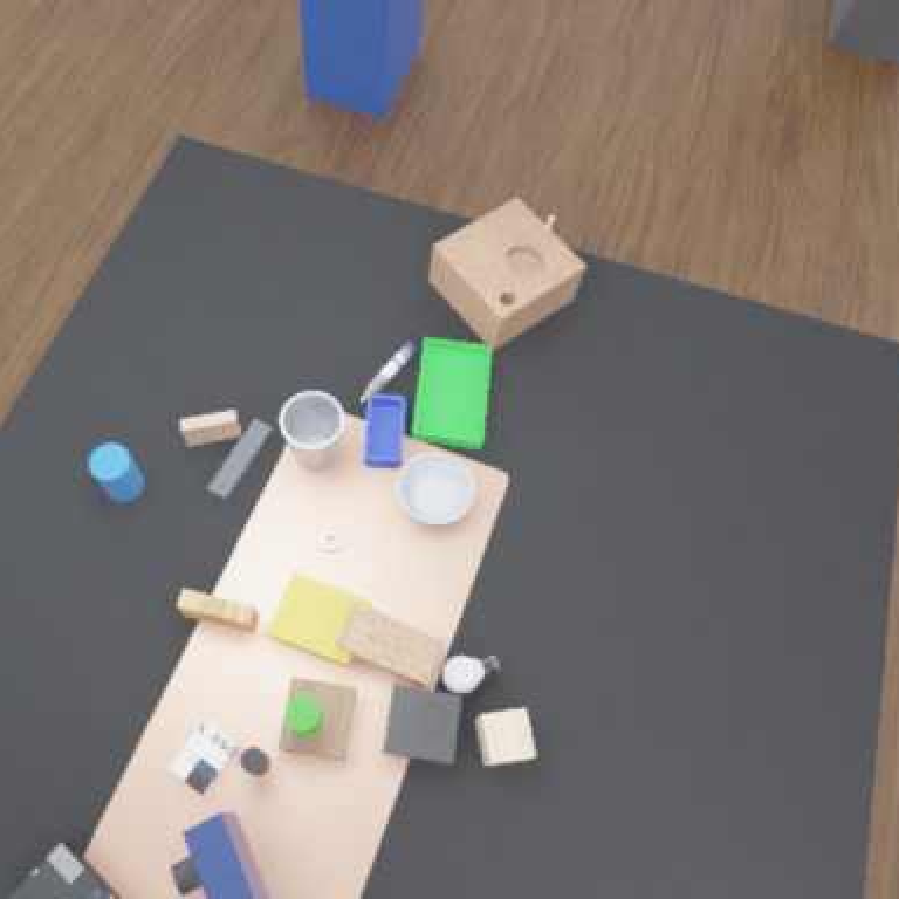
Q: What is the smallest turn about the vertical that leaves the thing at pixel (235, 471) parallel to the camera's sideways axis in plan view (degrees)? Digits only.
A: 64
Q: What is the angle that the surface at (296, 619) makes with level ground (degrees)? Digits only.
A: 0
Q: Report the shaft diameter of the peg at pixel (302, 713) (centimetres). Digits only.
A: 3
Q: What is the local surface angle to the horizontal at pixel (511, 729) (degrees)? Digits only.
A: 0
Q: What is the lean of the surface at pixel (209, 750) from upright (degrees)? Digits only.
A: 90
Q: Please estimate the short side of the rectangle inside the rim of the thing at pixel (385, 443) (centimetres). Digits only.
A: 4
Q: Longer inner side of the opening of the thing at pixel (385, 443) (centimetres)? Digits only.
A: 8
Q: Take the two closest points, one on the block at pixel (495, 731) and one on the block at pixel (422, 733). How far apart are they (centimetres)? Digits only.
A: 2
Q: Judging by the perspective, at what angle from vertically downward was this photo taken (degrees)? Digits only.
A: 25
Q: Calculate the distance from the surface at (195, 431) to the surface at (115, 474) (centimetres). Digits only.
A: 11
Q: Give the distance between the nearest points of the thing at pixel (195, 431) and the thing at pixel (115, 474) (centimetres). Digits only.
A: 6
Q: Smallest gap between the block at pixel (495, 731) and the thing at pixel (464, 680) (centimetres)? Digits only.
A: 3
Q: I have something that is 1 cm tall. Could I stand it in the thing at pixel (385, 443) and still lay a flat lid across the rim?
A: yes
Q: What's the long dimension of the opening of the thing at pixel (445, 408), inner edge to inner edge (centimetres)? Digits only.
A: 13
